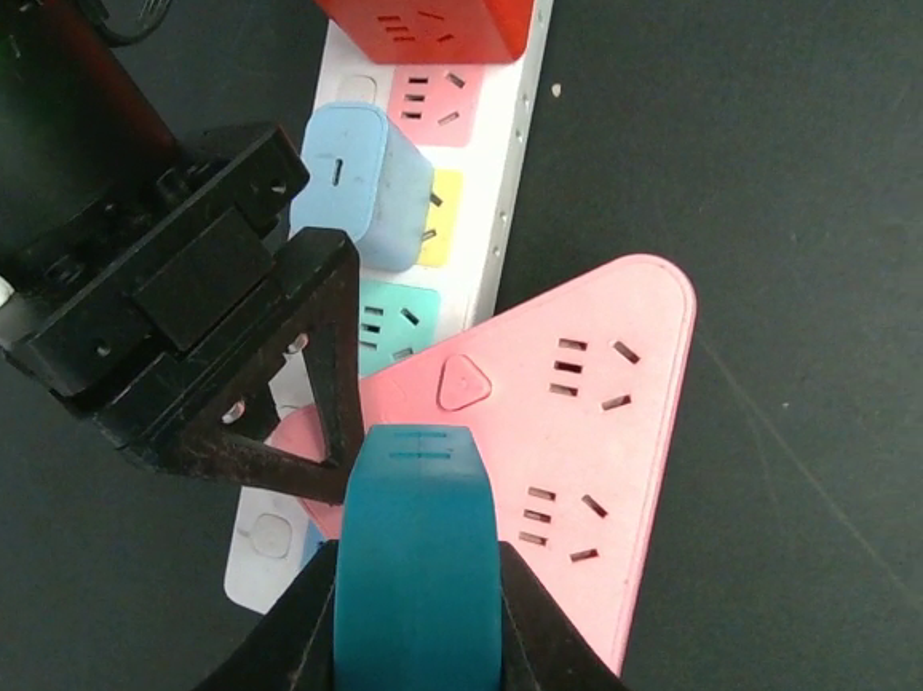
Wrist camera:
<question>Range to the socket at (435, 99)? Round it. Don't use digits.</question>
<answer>twenty-two centimetres</answer>
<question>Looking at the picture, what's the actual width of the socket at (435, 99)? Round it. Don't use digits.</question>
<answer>three centimetres</answer>
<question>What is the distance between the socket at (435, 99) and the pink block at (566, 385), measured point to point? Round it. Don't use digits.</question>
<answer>eleven centimetres</answer>
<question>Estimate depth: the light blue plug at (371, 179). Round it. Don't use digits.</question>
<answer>eighteen centimetres</answer>
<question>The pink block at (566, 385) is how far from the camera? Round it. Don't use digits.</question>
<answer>seventeen centimetres</answer>
